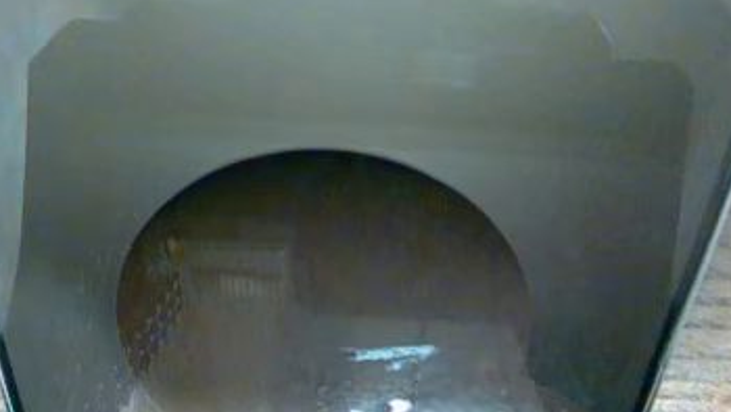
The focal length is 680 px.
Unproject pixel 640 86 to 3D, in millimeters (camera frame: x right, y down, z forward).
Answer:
(34, -15, 86)

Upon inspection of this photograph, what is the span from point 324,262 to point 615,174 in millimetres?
40

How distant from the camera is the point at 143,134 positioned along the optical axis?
0.278ft

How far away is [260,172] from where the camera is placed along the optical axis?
0.09m

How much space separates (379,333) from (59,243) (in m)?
0.05

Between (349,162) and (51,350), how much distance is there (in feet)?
0.17

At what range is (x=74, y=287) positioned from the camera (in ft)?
0.30

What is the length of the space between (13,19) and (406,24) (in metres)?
0.05

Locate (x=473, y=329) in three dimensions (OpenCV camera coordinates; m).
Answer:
(0.015, 0.017, 0.095)

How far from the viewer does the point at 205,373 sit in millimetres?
97

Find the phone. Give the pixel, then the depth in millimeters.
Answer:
[339, 222], 90 millimeters

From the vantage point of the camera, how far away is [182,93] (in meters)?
0.08

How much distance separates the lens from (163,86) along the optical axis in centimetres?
8.3

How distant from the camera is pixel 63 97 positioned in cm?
8.3

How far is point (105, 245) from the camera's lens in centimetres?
9.0
